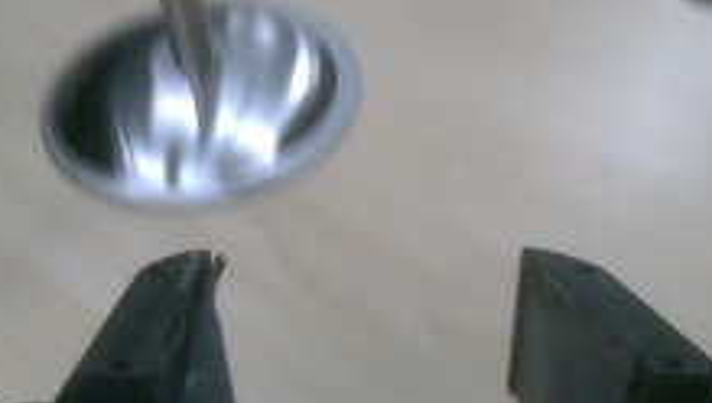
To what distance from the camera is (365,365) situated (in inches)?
9.35

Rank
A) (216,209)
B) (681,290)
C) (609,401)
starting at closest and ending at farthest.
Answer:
(609,401), (681,290), (216,209)

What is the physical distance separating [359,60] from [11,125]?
16.6cm

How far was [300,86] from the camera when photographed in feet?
1.084

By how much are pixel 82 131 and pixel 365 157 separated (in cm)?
12.7

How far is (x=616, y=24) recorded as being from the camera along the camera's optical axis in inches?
14.26

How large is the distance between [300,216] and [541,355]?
194mm

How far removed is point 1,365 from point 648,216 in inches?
9.69

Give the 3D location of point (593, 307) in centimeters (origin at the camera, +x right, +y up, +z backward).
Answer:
(2.8, -1.3, -8.5)

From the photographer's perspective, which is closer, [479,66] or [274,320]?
[274,320]

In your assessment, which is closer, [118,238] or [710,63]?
[118,238]

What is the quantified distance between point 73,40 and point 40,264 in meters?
0.146

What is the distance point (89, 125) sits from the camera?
314 mm

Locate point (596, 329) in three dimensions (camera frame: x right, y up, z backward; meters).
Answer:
(0.027, -0.015, -0.082)

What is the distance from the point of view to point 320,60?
1.124 feet

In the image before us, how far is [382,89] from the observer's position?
1.090 ft

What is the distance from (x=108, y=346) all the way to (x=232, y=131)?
245 mm

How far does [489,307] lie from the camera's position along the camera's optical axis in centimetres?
25.3

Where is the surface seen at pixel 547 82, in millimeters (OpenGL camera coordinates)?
(86, 53, -333)

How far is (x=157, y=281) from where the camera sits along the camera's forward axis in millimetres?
91

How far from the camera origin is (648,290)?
10.12 inches

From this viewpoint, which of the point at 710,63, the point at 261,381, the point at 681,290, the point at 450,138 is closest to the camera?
the point at 261,381

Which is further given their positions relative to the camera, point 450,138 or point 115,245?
point 450,138
